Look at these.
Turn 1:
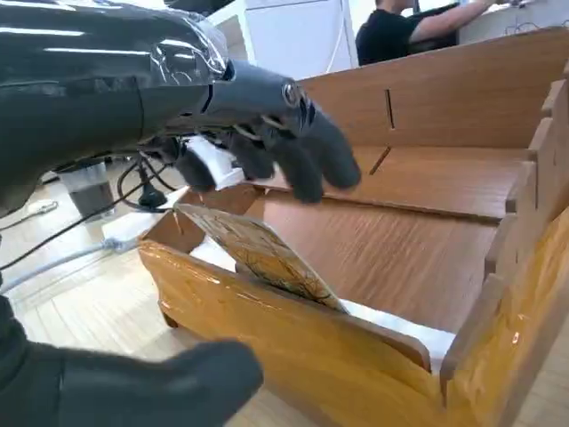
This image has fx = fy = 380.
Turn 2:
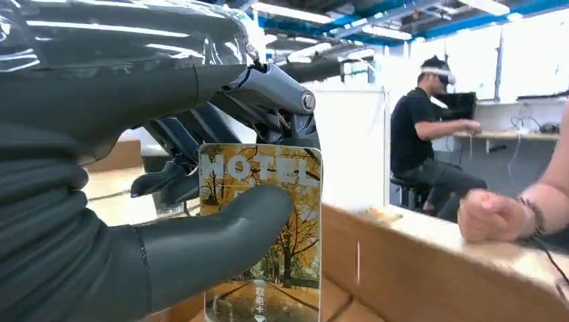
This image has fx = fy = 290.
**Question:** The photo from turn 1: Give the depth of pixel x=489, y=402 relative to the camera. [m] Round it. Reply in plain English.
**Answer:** Estimated at 0.13 m.

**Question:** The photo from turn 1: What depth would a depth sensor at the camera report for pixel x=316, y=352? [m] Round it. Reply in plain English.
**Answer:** It's 0.15 m away.

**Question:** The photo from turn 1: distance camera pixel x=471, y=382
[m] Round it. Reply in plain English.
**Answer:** About 0.11 m.

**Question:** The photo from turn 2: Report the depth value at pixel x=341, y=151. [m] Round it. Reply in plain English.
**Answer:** 0.52 m, roughly.

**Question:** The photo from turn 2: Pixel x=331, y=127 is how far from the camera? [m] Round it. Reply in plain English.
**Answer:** 0.50 m, roughly.

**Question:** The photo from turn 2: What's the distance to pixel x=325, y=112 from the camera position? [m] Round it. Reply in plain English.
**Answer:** The depth is 0.49 m.

